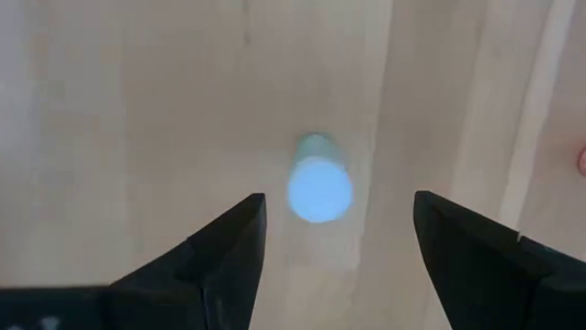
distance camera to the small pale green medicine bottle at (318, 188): 14.1cm.
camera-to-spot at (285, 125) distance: 19.8cm.
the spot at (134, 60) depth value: 19.1cm.
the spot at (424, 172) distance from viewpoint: 20.3cm.
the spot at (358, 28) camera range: 18.2cm.
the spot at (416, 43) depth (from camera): 18.3cm.
